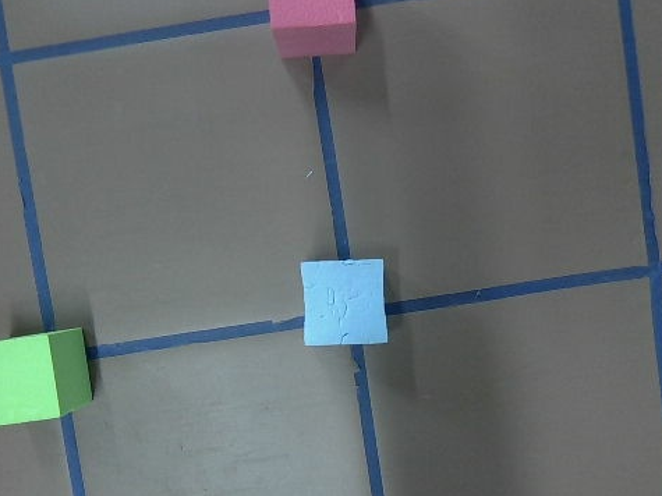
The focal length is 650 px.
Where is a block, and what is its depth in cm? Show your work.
Position in the image: (29, 378)
Edges: (23, 338), (36, 420)
Span in the image = sqrt((36 - 23)^2 + (420 - 338)^2) = 83 px
Actual span: about 6.0 cm
Distance = focal length * actual span / span in the image = 650 * 6.0 / 83 = 47.0 cm
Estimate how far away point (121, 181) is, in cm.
50.0
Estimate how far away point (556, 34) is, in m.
0.49
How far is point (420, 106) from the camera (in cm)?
49.2
